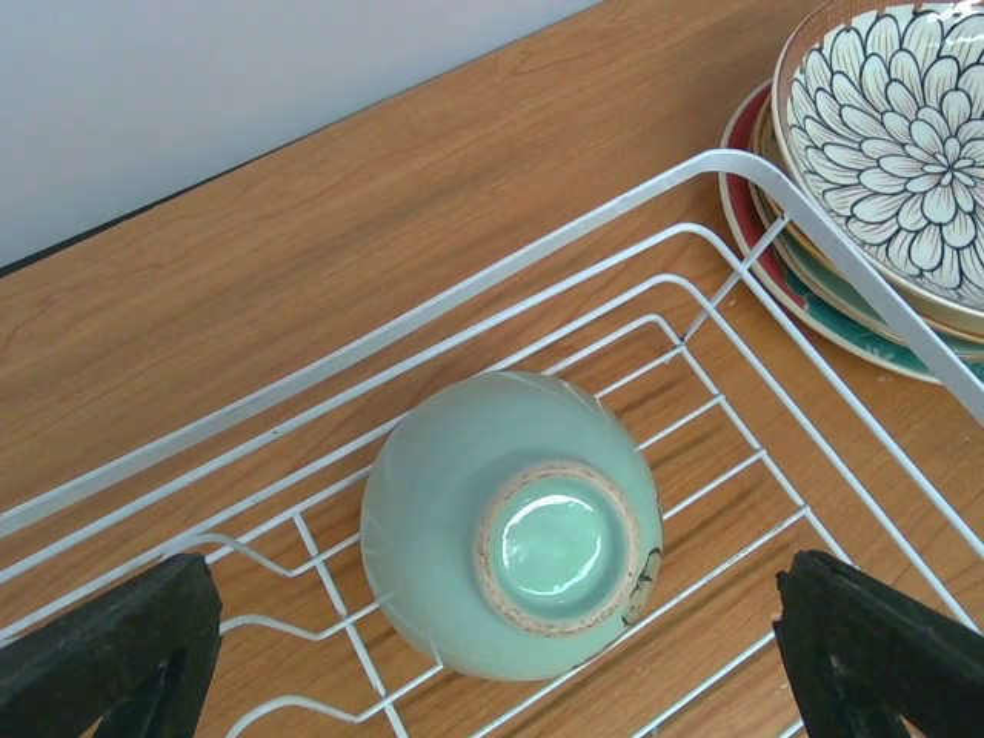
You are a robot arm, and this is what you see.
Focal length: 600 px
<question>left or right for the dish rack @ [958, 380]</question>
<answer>right</answer>
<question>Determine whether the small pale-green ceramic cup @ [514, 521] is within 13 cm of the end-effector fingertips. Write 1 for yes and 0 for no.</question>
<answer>1</answer>
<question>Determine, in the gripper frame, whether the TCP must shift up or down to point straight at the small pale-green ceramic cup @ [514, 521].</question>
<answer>down</answer>
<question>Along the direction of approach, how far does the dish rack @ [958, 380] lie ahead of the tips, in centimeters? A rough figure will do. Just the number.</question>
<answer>9</answer>
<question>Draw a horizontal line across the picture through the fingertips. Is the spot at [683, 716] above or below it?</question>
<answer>below</answer>
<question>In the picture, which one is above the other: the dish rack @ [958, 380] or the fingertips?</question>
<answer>the dish rack @ [958, 380]</answer>
